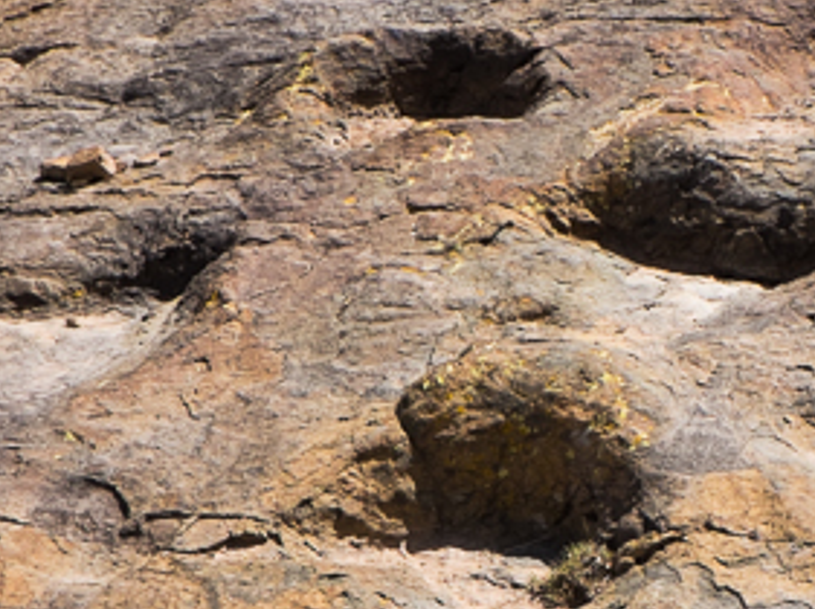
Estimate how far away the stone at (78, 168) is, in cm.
355.3
